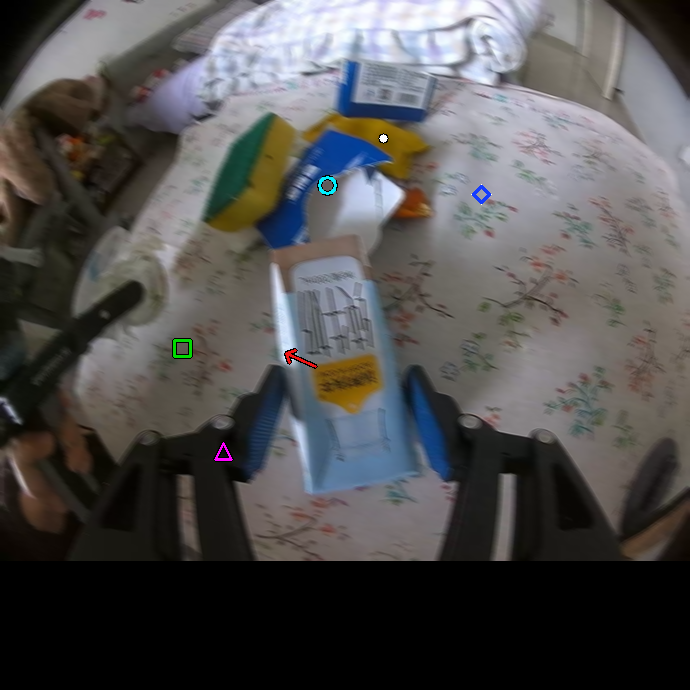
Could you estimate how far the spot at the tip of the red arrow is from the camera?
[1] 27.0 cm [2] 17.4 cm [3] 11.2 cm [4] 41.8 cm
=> 3
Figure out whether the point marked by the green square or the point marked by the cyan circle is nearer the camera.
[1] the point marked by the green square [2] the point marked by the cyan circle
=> 2
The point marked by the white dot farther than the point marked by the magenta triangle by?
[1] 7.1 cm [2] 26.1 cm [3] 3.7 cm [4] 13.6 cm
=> 4
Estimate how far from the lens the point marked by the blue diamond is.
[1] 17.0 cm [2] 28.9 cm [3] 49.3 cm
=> 1
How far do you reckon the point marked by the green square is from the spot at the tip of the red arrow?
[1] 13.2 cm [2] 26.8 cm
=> 1
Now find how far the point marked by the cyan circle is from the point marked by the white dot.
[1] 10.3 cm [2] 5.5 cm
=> 1
